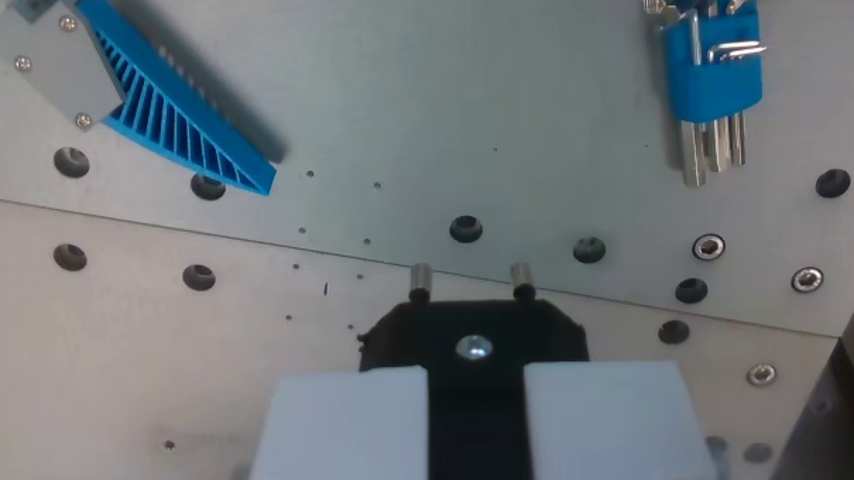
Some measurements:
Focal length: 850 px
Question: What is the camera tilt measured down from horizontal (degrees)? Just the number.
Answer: 57

